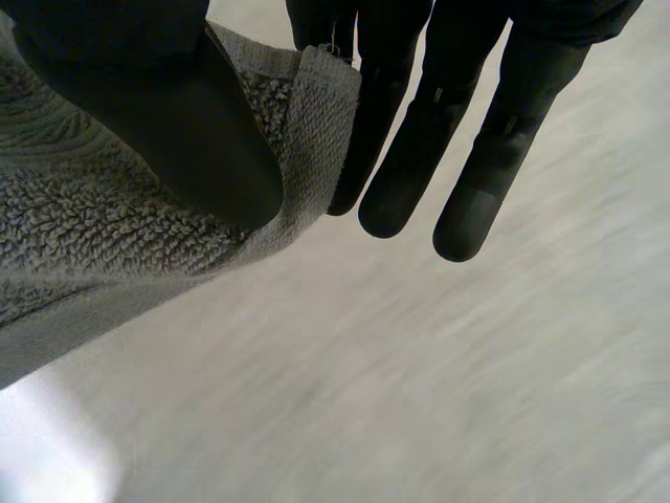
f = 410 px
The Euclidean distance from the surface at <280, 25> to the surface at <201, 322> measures forty centimetres.
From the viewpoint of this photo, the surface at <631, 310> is sixty-five centimetres away.
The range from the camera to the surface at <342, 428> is sixty-one centimetres.
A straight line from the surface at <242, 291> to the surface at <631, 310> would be sixty-one centimetres long.
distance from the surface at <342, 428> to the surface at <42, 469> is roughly thirty-seven centimetres
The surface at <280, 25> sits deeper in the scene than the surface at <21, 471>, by eleven centimetres.
